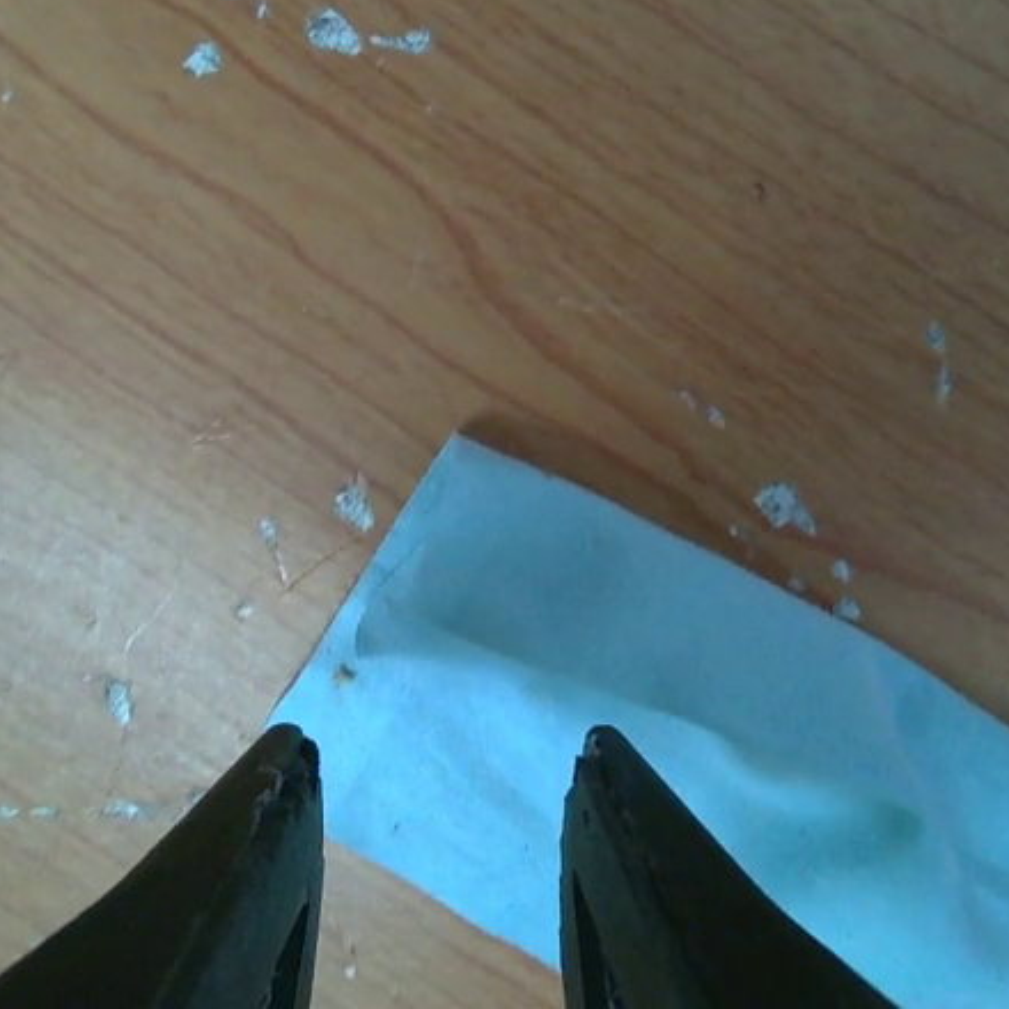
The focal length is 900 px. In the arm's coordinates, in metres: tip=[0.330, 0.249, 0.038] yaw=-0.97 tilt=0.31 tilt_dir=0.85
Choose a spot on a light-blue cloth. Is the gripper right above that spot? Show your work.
Light-blue cloth: at (519, 613)
Spot straight below the gripper: (456, 684)
Error right in the image: about 0.008 m
Error up in the image: about 0.010 m
Image right, in the arm's axes = (cos(yaw), sin(yaw)) = (cos(-0.97), sin(-0.97)) = (0.565, -0.825)
Image up, in the arm's axes = (-sin(yaw), cos(yaw)) = (0.825, 0.565)
Move = error right * image right + error up * image up = 0.008 * (0.565, -0.825) + 0.010 * (0.825, 0.565) = (0.013, -0.001) m
Target = tip + move = (0.330, 0.249) + (0.013, -0.001) = (0.343, 0.248) m
Length of the move = sqrt(0.013^2 + (-0.001)^2) = 0.013 m
Lined up (within 0.02 m)? 0.013 < 0.02, so yes
